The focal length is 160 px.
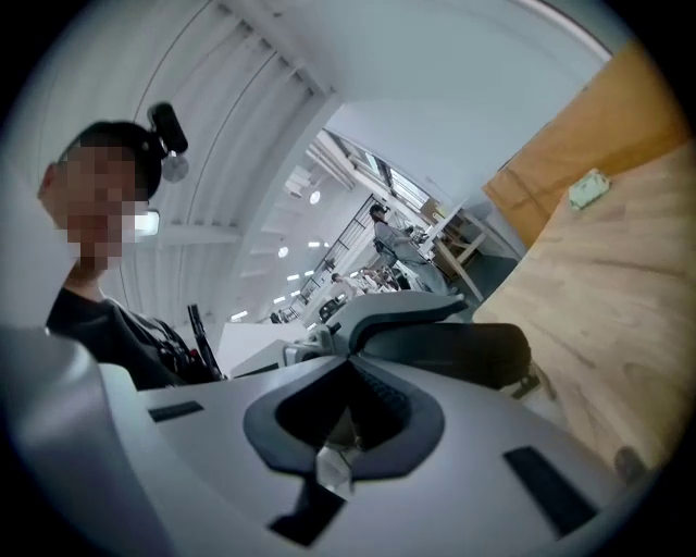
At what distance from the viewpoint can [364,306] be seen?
0.131 metres

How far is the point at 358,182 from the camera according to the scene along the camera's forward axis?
495.9 centimetres

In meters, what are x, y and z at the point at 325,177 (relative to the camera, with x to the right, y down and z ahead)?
(-0.763, -3.225, 5.014)

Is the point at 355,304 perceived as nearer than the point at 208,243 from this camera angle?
Yes

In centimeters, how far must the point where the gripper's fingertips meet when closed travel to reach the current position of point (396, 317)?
4.7

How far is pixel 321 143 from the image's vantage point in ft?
12.010

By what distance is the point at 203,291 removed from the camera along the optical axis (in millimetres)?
1978

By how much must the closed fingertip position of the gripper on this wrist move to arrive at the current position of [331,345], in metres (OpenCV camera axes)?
(-0.007, 0.006, 0.021)

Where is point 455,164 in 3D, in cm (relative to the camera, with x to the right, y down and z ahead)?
(89.8, -92.1, 108.7)

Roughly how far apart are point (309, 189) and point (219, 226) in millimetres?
4154

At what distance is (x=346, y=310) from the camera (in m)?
0.137

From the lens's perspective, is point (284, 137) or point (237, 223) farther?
point (237, 223)

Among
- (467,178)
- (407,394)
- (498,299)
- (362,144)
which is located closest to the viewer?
(407,394)

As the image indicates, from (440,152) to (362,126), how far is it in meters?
1.119

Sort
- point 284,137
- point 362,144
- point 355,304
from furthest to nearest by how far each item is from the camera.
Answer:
1. point 362,144
2. point 284,137
3. point 355,304

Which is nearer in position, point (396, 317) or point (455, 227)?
point (396, 317)

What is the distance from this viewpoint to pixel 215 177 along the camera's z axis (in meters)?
1.214

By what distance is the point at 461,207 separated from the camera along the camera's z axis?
1127 mm

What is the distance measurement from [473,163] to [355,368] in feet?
4.886

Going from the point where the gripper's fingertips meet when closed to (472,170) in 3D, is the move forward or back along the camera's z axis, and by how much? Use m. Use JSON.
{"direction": "forward", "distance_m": 0.854}

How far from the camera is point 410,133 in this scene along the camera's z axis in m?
1.157

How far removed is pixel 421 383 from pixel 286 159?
2004 millimetres

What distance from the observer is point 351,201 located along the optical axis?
505.6 cm

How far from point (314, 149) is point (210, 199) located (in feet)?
12.327

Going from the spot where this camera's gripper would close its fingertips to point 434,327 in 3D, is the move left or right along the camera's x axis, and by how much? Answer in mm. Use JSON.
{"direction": "right", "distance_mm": 65}

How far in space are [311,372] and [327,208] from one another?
5.710 metres

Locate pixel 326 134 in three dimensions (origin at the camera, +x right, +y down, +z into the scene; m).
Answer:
(-0.571, -3.684, 3.535)
